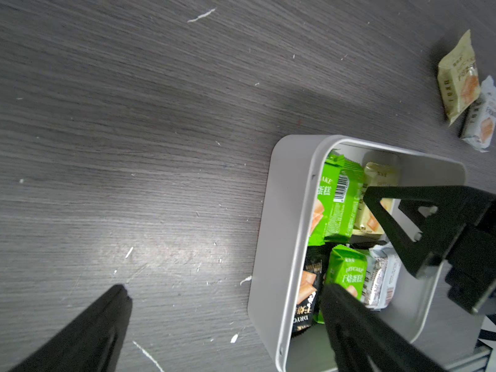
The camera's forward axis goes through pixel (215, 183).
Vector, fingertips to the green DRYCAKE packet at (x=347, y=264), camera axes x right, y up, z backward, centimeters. (12.4, -2.4, -10.4)
